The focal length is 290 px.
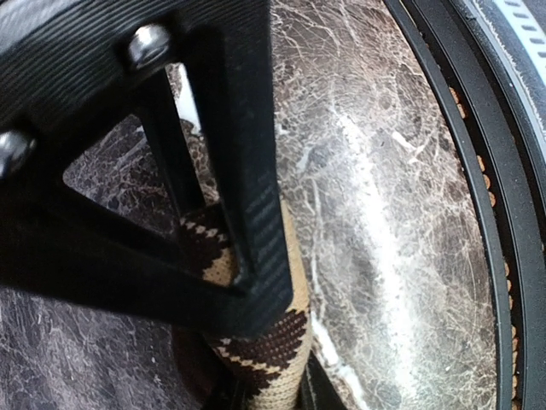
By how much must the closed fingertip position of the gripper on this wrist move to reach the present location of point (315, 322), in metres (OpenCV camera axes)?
(0.017, -0.008, 0.014)

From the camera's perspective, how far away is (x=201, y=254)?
0.08 meters

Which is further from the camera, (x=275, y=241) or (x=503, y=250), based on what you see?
(x=503, y=250)

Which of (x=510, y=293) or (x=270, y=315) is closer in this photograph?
(x=270, y=315)

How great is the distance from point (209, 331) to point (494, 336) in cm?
12.6

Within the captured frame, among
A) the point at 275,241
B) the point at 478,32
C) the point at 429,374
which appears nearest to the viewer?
the point at 275,241

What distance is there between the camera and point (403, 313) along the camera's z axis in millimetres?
102

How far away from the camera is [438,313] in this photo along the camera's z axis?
10.1 cm

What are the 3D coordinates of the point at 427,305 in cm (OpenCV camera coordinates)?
(6.5, 4.0, 10.2)

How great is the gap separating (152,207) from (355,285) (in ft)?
0.29

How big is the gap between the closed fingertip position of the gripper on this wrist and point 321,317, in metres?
0.03

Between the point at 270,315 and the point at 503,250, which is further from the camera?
the point at 503,250

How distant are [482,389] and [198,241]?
0.14m

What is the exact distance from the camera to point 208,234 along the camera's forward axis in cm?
7.6

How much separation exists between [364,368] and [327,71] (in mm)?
127

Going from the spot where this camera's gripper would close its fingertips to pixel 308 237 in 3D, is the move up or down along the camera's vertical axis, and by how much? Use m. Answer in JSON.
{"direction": "up", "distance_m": 0.040}

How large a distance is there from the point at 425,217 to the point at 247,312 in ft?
0.28

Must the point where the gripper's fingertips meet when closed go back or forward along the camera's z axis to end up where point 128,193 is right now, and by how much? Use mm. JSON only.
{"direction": "forward", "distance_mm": 28}

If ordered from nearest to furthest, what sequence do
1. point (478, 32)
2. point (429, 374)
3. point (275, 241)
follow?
point (275, 241) → point (429, 374) → point (478, 32)

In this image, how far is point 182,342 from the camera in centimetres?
8.5

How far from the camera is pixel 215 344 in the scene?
7.4 centimetres

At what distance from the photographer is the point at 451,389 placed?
9.4cm

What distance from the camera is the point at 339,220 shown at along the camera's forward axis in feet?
0.36

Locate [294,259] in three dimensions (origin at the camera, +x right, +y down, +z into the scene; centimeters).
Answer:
(0.8, 1.5, 8.0)

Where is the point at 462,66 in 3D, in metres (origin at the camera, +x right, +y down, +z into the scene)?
(0.102, -0.072, 0.116)

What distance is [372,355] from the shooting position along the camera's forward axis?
10.0 centimetres

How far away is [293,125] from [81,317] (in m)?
0.13
